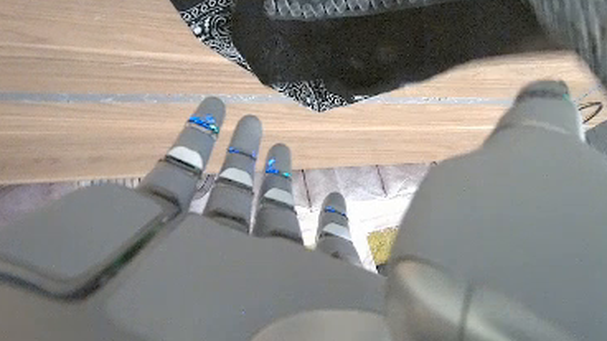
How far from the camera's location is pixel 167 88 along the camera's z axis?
0.493 metres

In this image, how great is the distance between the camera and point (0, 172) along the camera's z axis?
2.024 feet

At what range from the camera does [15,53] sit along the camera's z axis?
0.402 meters

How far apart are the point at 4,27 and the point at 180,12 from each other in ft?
0.544

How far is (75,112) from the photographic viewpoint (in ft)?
1.672

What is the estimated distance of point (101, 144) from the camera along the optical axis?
58.7 cm

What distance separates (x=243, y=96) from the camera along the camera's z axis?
53.7cm

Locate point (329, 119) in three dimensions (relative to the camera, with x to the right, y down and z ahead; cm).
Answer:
(4.7, -8.3, 63.2)

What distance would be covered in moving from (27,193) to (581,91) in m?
1.055

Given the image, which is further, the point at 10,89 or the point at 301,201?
the point at 301,201

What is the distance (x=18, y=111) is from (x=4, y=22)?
155 mm

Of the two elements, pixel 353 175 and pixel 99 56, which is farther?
pixel 353 175

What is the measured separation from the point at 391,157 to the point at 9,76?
2.215 feet

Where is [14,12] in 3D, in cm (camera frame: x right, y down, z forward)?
(-26.7, -13.7, 35.8)

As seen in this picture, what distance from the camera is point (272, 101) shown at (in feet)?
1.835

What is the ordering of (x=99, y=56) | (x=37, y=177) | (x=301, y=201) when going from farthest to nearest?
(x=301, y=201) > (x=37, y=177) > (x=99, y=56)

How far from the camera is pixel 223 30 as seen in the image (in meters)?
0.397

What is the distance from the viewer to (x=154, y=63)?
44.6cm

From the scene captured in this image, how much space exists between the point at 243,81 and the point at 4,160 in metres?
0.386

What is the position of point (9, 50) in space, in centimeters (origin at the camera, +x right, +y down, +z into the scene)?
(-30.0, -11.5, 39.7)

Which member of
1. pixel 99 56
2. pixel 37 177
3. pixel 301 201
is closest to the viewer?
pixel 99 56

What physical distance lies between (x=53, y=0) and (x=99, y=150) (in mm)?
291
